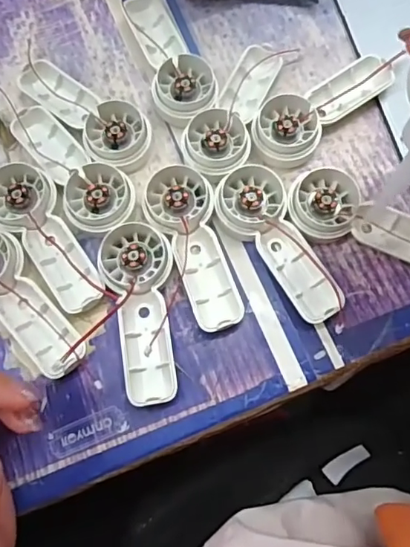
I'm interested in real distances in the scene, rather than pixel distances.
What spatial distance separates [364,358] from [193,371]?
10.8 cm

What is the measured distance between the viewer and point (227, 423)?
1.066 ft

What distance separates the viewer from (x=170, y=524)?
1.366 ft

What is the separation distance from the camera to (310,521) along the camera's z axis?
349 millimetres

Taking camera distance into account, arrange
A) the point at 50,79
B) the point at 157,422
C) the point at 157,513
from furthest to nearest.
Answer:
the point at 157,513
the point at 50,79
the point at 157,422

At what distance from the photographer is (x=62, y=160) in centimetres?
35.7

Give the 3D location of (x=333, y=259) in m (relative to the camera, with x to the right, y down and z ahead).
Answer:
(0.086, -0.010, 0.345)

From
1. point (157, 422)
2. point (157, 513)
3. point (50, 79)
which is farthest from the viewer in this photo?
point (157, 513)

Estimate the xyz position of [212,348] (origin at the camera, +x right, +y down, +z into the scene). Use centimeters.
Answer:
(0.5, 4.7, 33.4)

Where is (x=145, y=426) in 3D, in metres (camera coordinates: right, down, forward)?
(-0.036, 0.092, 0.323)

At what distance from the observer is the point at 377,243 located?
340 mm

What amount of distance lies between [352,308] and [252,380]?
0.079m

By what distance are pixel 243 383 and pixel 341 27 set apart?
0.281m

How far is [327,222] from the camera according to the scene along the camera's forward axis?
1.115ft

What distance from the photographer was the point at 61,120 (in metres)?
0.356

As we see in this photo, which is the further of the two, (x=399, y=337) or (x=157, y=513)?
(x=157, y=513)

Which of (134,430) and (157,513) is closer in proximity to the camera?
(134,430)

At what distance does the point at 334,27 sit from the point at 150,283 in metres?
0.249

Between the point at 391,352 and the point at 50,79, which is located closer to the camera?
the point at 391,352

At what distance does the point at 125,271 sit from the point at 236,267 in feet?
0.243

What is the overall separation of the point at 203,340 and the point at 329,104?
0.192 meters

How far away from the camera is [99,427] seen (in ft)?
1.056

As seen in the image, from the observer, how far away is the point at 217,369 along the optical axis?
33.0 centimetres
